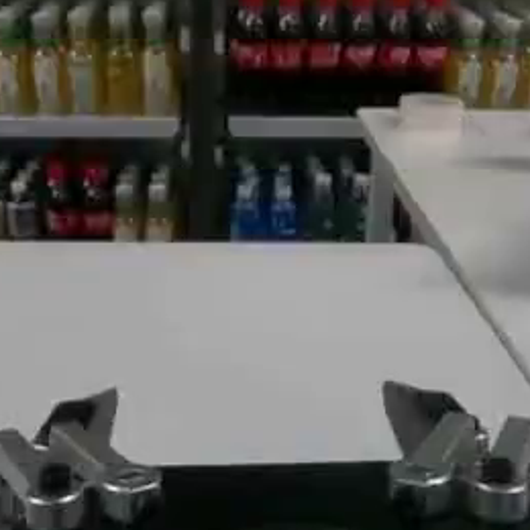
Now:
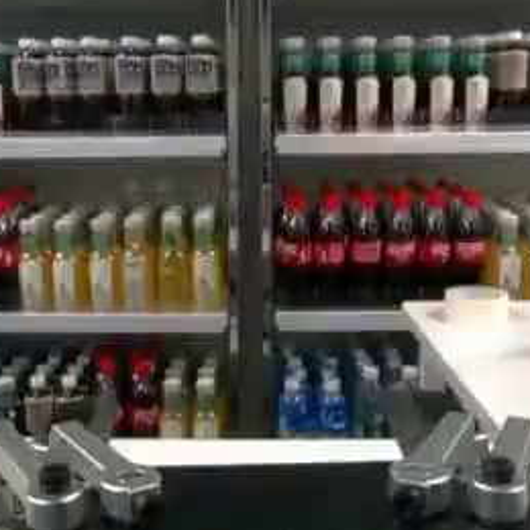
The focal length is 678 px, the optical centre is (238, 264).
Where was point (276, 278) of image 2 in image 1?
[229, 82]
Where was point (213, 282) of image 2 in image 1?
[164, 85]
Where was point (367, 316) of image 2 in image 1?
[322, 123]
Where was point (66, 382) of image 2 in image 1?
[15, 187]
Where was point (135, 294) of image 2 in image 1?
[82, 97]
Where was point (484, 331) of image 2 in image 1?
[436, 140]
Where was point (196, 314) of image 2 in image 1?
[146, 119]
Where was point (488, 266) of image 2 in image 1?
[447, 73]
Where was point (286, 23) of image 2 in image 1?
out of view
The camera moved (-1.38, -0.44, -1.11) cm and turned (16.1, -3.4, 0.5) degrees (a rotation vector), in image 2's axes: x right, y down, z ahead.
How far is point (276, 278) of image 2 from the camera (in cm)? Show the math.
Same point in image 1: (229, 82)
Lens distortion: small
With the camera's turn undone = (229, 82) rotated by (-16.1, 3.4, -0.5) degrees = (268, 277)
Parallax in x = 268 - 276 = -8 px, too small to triangulate
Depth by eye: about 136.3 cm
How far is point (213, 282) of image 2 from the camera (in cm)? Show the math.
Same point in image 1: (164, 85)
Lens distortion: small
With the camera's turn undone = (164, 85) rotated by (-16.1, 3.4, -0.5) degrees = (206, 280)
Parallax in x = 206 - 213 = -7 px, too small to triangulate
Depth by eye: about 139.7 cm
